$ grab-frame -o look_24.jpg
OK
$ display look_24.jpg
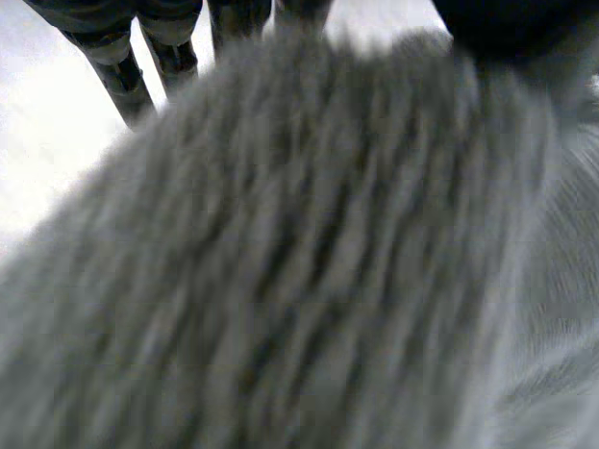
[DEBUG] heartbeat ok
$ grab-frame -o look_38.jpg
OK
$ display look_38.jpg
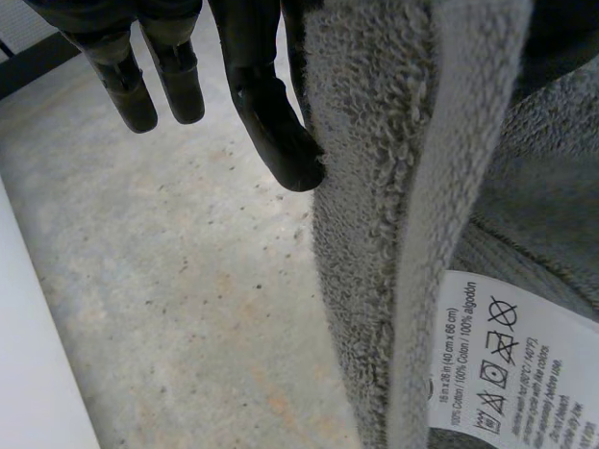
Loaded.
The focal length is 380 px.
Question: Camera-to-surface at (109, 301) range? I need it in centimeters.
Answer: 63.8 cm.

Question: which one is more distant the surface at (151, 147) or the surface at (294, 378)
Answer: The surface at (151, 147).

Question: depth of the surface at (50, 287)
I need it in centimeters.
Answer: 68.6 cm.

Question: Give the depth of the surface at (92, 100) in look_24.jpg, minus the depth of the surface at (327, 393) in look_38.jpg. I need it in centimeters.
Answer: 37.8 cm.

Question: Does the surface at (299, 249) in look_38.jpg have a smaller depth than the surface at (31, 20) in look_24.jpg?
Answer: Yes.

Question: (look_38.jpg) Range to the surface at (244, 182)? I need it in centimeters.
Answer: 69.7 cm.

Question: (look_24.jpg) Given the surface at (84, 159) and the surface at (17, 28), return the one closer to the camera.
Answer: The surface at (84, 159).

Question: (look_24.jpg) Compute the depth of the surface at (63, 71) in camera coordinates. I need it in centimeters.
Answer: 87.8 cm.

